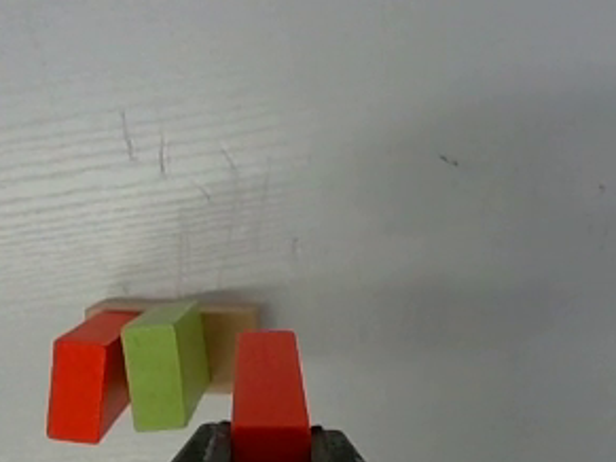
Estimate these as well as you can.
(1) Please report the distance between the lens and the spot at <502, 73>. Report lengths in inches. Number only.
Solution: 10
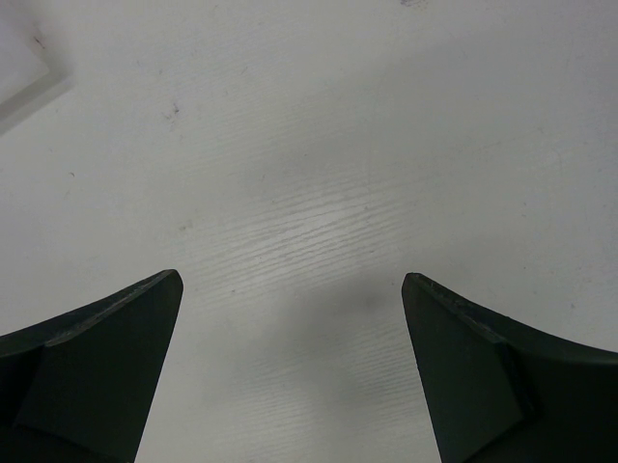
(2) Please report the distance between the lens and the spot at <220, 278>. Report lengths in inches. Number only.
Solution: 11
